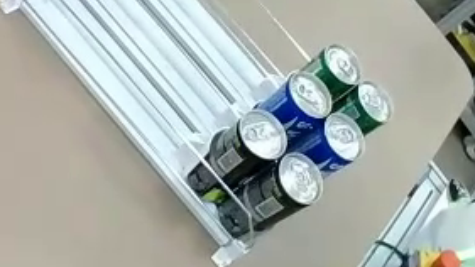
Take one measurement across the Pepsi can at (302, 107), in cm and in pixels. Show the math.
Actual span: about 5.2 cm
Opposite edges: (281, 86), (318, 123)
Apparent span = sqrt((318 - 281)^2 + (123 - 86)^2) = 52 px
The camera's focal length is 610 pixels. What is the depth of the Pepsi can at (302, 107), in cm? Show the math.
Distance = focal length * actual span / apparent span = 610 * 5.2 / 52 = 61.0 cm
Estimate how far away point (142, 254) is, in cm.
60.6
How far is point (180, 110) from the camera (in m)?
0.685
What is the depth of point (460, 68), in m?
1.032
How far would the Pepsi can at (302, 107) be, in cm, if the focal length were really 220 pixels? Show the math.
Distance = focal length * actual span / apparent span = 220 * 5.2 / 52 = 22.0 cm
